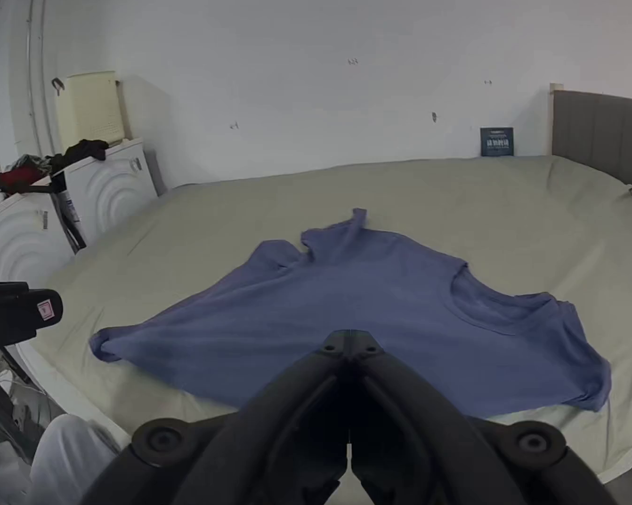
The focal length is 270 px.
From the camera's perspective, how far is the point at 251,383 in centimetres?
30.8

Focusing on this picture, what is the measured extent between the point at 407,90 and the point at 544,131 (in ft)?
2.392

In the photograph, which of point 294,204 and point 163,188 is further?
point 163,188

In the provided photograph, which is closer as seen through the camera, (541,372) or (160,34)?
(541,372)

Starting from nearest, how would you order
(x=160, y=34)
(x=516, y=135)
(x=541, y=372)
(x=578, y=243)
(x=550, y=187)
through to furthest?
(x=541, y=372) < (x=578, y=243) < (x=550, y=187) < (x=516, y=135) < (x=160, y=34)

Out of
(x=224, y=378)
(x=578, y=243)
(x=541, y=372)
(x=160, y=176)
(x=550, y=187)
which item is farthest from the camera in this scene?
(x=160, y=176)

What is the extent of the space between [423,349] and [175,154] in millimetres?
1614

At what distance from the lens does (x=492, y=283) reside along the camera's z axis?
1.193ft

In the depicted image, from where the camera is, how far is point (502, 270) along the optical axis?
1.239 ft

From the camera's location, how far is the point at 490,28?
0.693 metres

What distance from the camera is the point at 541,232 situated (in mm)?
418

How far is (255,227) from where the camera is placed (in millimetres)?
713

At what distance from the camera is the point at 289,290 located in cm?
46.1

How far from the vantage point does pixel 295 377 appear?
8.0 cm

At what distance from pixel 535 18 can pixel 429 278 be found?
4.429ft

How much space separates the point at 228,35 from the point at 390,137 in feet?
3.156

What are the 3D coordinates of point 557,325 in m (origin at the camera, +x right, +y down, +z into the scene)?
(0.289, 0.103, 0.230)

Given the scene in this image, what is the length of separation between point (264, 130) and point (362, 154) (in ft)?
1.636

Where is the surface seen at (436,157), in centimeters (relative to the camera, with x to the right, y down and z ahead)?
(55.3, -43.3, 108.8)

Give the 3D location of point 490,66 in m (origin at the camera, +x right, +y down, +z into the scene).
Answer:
(0.748, -0.803, 0.796)

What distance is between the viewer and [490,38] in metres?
0.721

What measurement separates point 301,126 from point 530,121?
44.03 inches

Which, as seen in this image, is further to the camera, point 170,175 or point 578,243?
point 170,175
